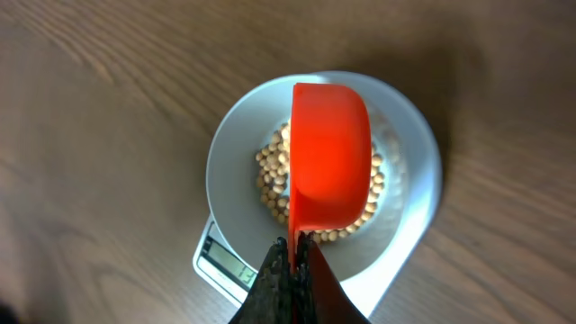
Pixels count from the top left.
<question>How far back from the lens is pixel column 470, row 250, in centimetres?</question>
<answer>Roughly 20 centimetres.</answer>
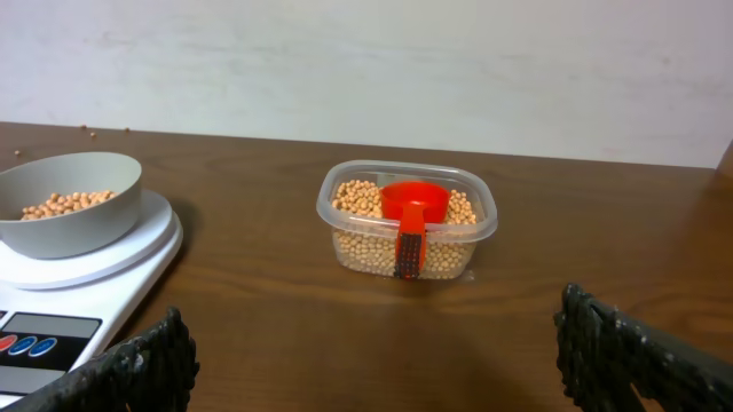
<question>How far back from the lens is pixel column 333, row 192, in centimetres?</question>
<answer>Roughly 36 centimetres.</answer>
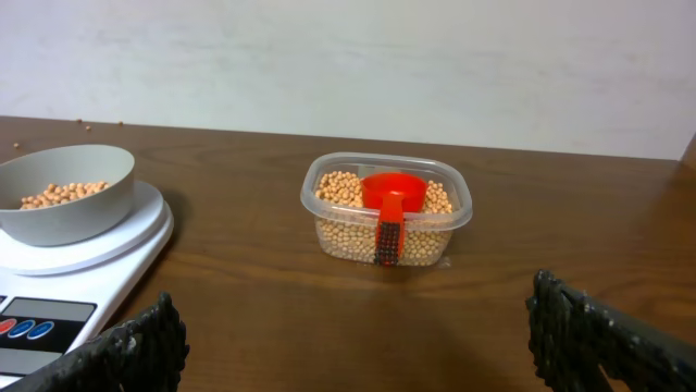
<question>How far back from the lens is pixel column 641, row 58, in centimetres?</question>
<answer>Roughly 52 centimetres.</answer>
